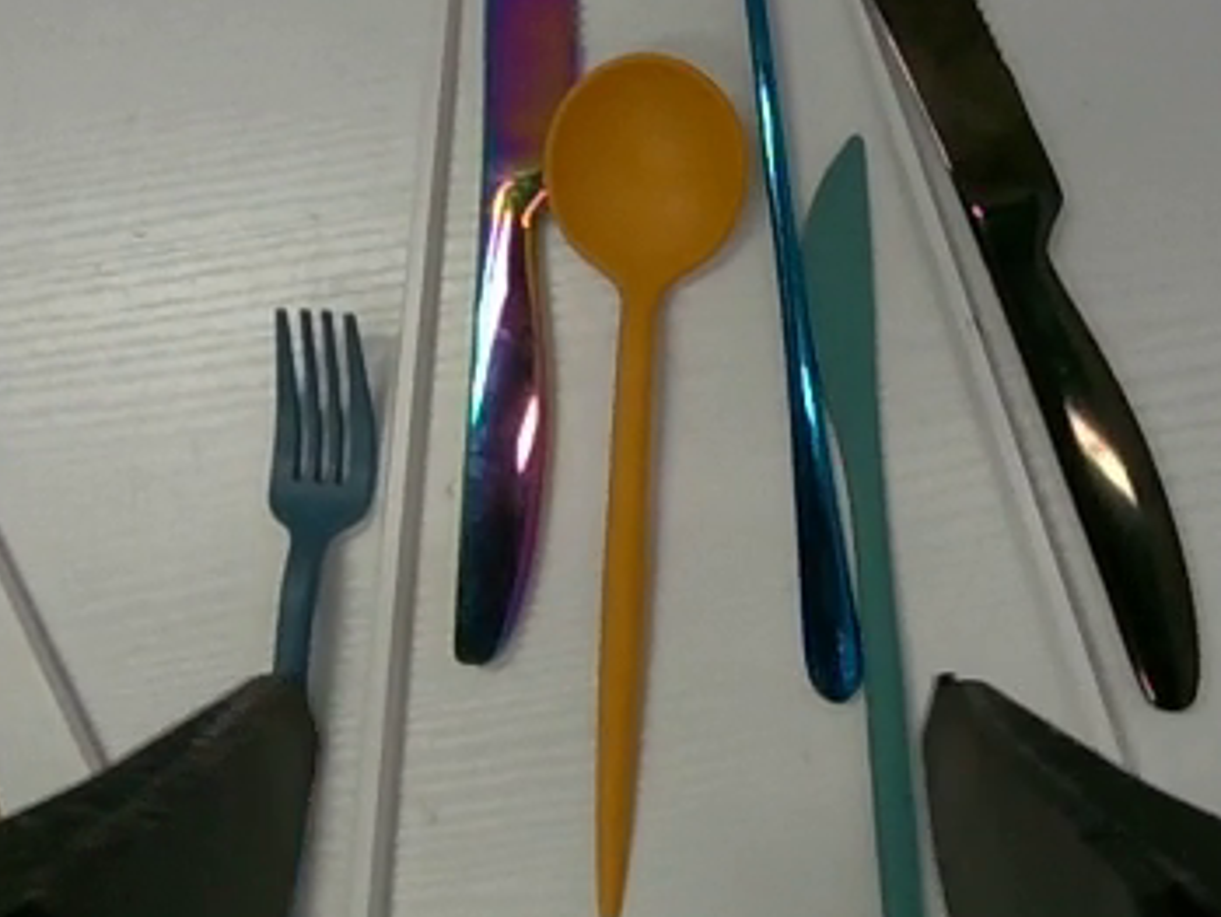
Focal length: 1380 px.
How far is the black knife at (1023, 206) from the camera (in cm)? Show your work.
Physical size ~ 1.8 cm
Edges: (972, 227), (1056, 193)
Size in pixels = sqrt((1056 - 972)**2 + (227 - 193)**2) = 91 px
Depth = focal length * physical size / size in pixels = 1380 * 1.8 / 91 = 27.3 cm
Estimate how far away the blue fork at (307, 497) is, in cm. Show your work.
Physical size ~ 2.2 cm
Edges: (271, 497), (372, 497)
Size in pixels = 372 - 271 = 101 px
Depth = focal length * physical size / size in pixels = 1380 * 2.2 / 101 = 30.1 cm
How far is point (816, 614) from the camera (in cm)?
27.8
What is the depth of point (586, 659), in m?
0.287
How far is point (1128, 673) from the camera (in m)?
0.271
